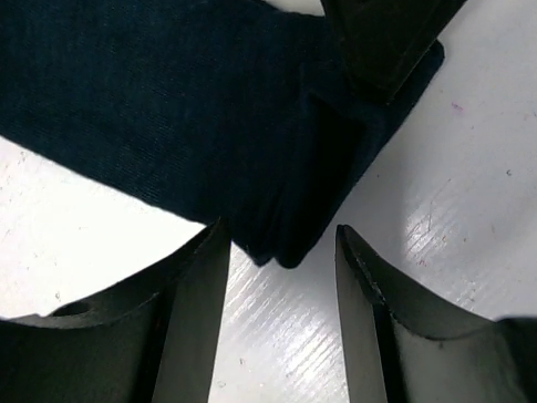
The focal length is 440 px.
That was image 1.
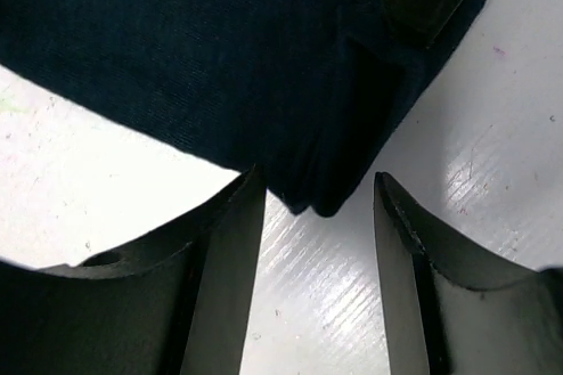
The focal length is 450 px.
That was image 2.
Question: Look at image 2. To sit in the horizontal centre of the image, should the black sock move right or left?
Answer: right

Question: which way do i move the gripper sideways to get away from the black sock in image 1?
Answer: right

